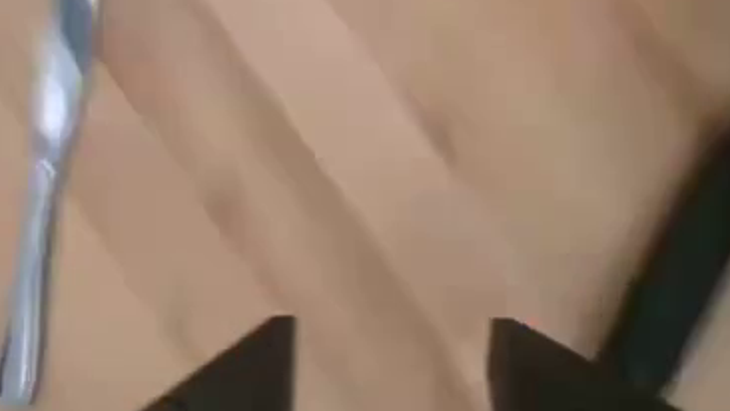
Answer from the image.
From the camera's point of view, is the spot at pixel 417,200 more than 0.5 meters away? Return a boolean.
False
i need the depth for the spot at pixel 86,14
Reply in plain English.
The scene depth at the spot at pixel 86,14 is 0.290 meters.
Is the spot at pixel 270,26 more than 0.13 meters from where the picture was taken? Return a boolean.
True
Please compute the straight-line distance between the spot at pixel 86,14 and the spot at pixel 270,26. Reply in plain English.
Measured point to point, the spot at pixel 86,14 and the spot at pixel 270,26 are 0.086 meters apart.
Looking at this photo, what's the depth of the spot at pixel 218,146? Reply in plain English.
As far as I can tell, the spot at pixel 218,146 is 0.280 meters from the camera.
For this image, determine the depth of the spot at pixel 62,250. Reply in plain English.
The z-distance from the camera to the spot at pixel 62,250 is 0.287 meters.
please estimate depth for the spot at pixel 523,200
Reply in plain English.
The camera sees the spot at pixel 523,200 at a depth of 0.263 meters.
